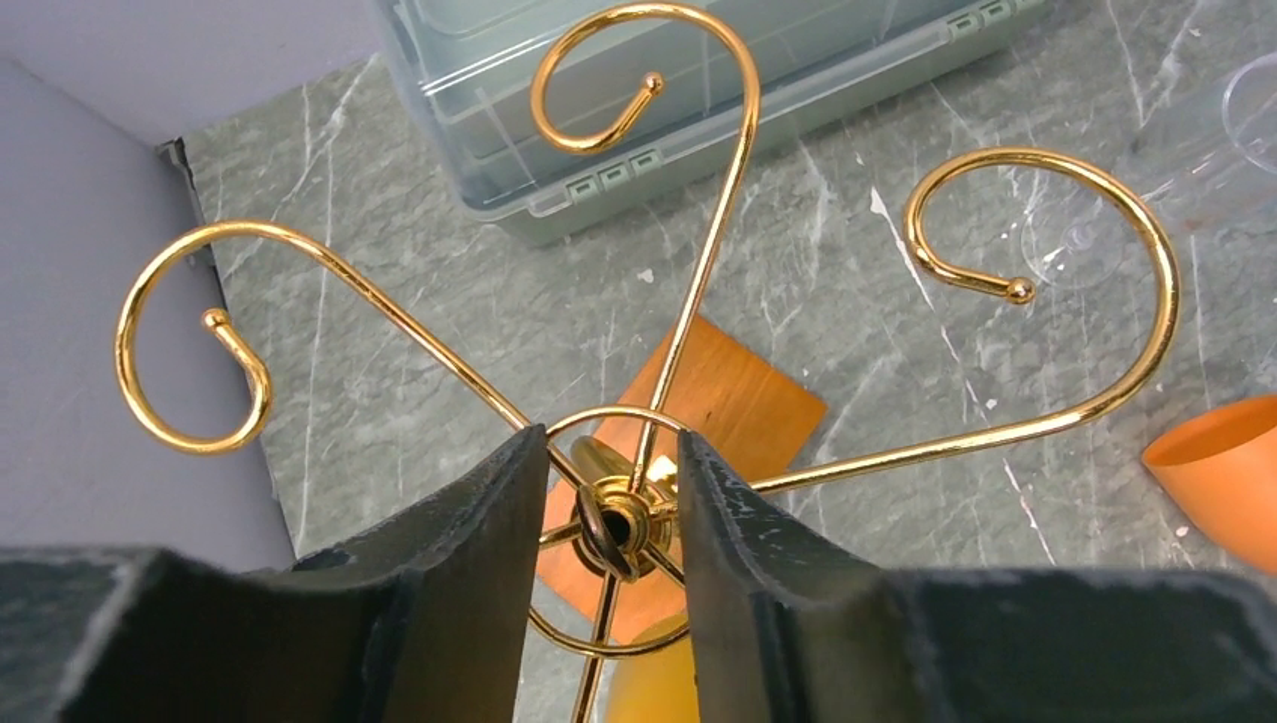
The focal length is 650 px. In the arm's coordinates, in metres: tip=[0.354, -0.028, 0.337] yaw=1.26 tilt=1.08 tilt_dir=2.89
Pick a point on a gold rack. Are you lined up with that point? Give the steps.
Gold rack: pixel (645, 512)
Where the gripper would land if lowered straight down: (678, 477)
Offset right in the picture ≈ 0.007 m, ignoring height (the point only appears left of the landing spot because of the viewpoint)
Offset up in the picture ≈ -0.016 m
Picture right, in the arm's axes = (cos(yaw), sin(yaw)) = (cos(1.26), sin(1.26)) = (0.306, 0.952)
Picture up, in the arm's axes = (-sin(yaw), cos(yaw)) = (-0.952, 0.306)
Move = offset right × picture right + offset up × picture up = 0.007 × (0.306, 0.952) + (-0.016) × (-0.952, 0.306) = (0.017, 0.002) m
New position = tip + move = (0.354, -0.028) + (0.017, 0.002) = (0.371, -0.026) m
Distance to move = √(0.017² + 0.002²) = 0.017 m
Lined up (within 0.02 m)? 0.017 < 0.02, so yes
